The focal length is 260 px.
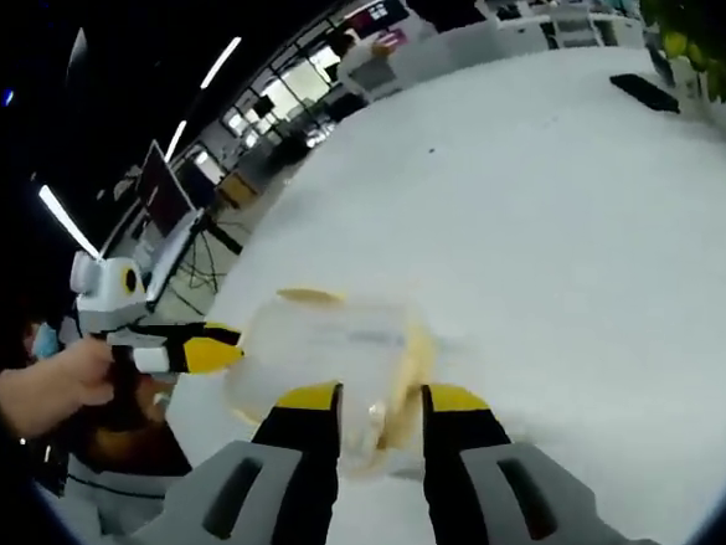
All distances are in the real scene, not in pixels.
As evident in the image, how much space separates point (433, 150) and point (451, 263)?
9.68 inches

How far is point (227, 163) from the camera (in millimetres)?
4646

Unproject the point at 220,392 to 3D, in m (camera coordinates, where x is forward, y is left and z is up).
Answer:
(0.328, 0.219, -0.182)

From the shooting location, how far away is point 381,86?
1.828 m

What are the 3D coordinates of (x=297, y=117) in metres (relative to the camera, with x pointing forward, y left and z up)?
(4.353, 1.308, 2.988)

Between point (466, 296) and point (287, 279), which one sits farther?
point (287, 279)

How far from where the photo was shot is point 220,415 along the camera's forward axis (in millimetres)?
297

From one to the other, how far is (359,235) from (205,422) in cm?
37.6

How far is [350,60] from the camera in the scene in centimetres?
166.3

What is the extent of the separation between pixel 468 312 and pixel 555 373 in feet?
0.288

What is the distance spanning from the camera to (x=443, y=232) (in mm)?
268

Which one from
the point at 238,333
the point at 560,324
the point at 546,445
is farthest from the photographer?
the point at 238,333

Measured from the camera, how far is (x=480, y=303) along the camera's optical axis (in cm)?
19.7

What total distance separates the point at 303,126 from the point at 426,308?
518.3 cm

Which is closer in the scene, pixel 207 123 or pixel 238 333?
pixel 238 333

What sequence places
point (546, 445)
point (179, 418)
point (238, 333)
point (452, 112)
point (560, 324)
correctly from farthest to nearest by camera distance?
point (452, 112)
point (179, 418)
point (238, 333)
point (560, 324)
point (546, 445)

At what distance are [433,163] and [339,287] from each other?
0.763 ft

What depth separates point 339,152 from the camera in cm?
67.4

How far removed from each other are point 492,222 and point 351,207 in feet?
0.785

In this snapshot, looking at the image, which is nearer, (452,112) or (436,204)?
(436,204)

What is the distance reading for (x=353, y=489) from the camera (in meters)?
0.155

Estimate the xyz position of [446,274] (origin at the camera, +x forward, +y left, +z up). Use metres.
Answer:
(0.235, -0.077, -0.002)

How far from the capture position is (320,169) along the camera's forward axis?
0.666m
